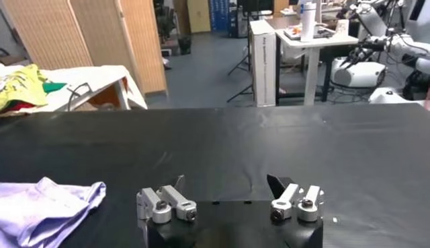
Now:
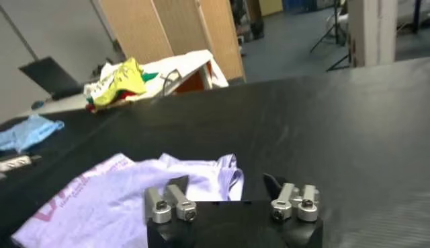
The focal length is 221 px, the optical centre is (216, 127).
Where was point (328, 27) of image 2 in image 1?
[243, 55]
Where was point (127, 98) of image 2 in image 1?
[21, 110]
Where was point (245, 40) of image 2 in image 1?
[173, 53]
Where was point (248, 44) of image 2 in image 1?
[175, 58]
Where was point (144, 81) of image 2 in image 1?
[47, 92]
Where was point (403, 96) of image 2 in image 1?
[244, 135]
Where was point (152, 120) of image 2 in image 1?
[49, 137]
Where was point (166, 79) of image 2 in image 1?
[74, 92]
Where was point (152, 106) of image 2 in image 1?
[52, 122]
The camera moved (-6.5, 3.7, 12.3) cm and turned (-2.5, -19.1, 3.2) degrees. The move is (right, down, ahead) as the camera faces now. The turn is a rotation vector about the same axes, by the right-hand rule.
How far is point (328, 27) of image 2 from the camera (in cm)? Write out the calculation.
In image 1: (243, 55)
Lens distortion: small
Corrected for the turn = (243, 55) rotated by (2.5, 19.1, -3.2) degrees = (320, 32)
Disparity in x = 320 − 328 = -8 px, too small to triangulate
Depth by eye ≈ 328.7 cm
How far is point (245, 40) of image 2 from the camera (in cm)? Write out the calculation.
In image 1: (173, 53)
Lens distortion: small
Corrected for the turn = (173, 53) rotated by (2.5, 19.1, -3.2) degrees = (243, 43)
Disparity in y = 43 − 40 = 3 px, too small to triangulate
Depth by eye ≈ 485.9 cm
